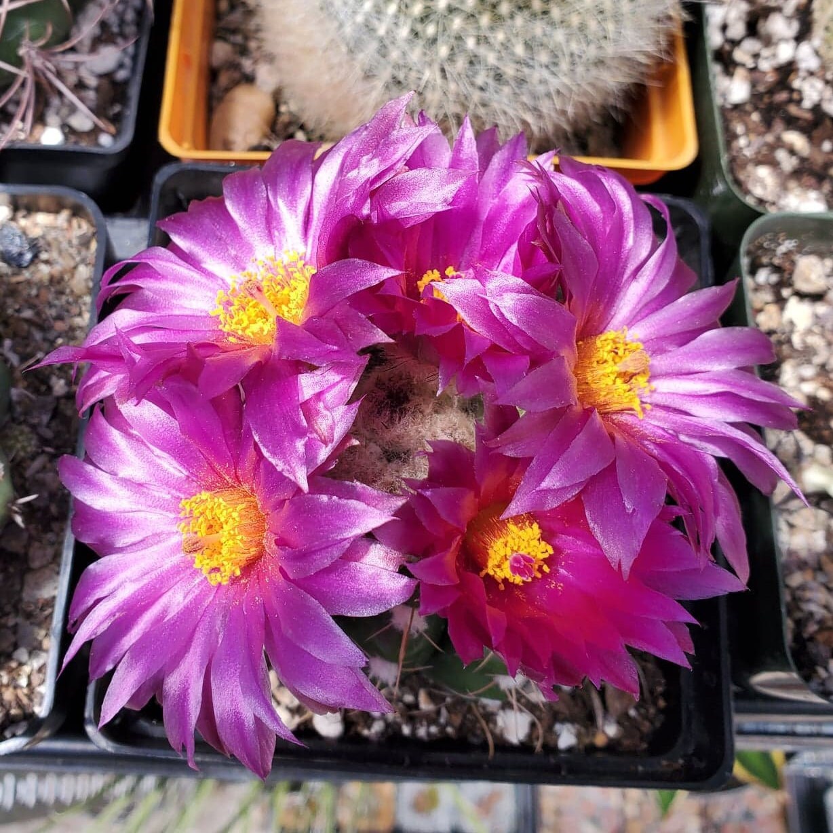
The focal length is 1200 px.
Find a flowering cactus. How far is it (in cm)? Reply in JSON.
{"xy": [325, 383], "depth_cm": 14.7}
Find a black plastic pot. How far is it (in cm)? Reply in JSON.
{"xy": [415, 758], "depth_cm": 19.6}
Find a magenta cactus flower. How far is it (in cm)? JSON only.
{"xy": [259, 269], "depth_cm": 16.9}
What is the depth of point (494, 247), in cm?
16.1
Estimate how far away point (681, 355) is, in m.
0.17
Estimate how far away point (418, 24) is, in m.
0.19
